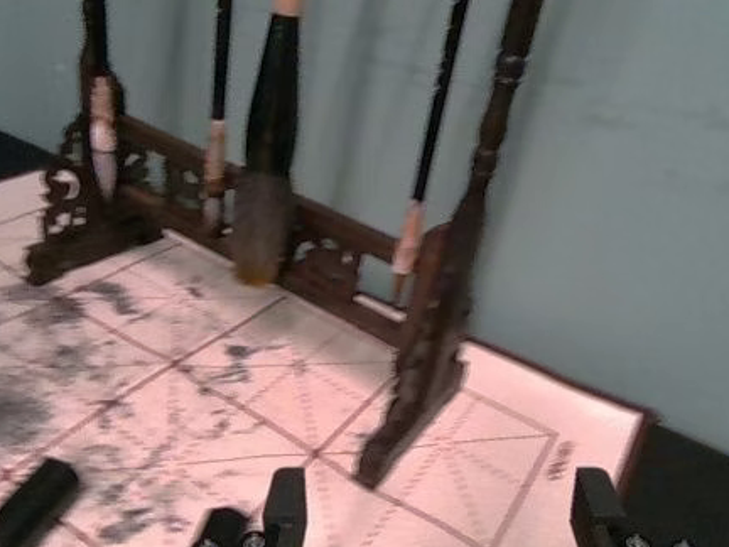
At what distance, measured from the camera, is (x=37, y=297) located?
0.413 m

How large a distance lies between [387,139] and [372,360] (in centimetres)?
14.3

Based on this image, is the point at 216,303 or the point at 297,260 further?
the point at 216,303

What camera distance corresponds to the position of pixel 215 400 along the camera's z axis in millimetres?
360

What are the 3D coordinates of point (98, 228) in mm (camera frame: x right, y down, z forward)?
(-172, -29, 443)

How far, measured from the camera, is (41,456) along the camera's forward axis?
31.4 cm

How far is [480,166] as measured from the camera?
0.279m

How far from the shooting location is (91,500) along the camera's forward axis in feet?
0.979

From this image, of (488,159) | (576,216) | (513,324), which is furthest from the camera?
(513,324)

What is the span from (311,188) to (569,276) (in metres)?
0.189

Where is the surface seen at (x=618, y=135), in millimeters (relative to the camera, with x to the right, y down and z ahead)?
(142, -77, 362)

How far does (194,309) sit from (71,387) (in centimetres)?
9.3

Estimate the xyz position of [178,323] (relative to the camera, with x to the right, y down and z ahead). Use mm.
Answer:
(-113, 30, 413)

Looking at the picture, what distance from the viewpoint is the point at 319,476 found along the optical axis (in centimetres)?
32.7

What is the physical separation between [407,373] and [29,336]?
0.718 feet

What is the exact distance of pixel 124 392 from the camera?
35.5 cm

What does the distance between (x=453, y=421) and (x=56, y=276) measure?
0.264 metres

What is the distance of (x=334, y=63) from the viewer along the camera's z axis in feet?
1.415

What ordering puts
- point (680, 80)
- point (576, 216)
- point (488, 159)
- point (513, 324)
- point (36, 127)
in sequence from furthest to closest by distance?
1. point (36, 127)
2. point (513, 324)
3. point (576, 216)
4. point (680, 80)
5. point (488, 159)

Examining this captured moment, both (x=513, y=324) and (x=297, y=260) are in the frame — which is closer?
(x=297, y=260)

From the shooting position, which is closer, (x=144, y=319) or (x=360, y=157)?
(x=144, y=319)

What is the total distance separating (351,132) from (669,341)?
0.791 ft

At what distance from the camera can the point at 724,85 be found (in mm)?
327
